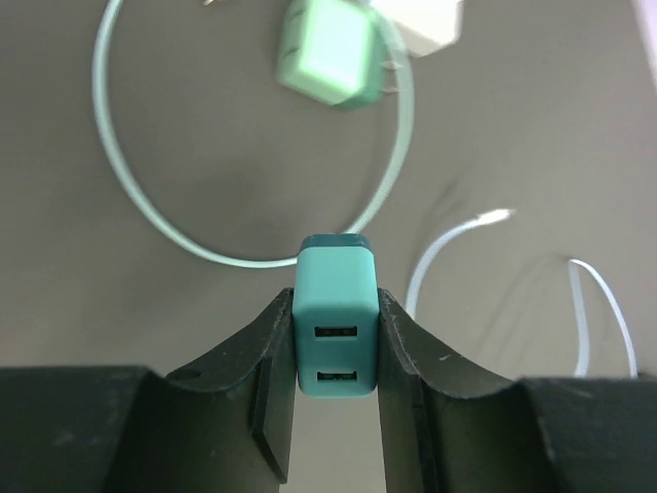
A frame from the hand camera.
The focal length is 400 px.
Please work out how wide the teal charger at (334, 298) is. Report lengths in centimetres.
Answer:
roughly 2.5cm
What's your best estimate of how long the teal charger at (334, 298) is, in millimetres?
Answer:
Approximately 55mm.
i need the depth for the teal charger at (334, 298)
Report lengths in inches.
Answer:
Around 4.6in.
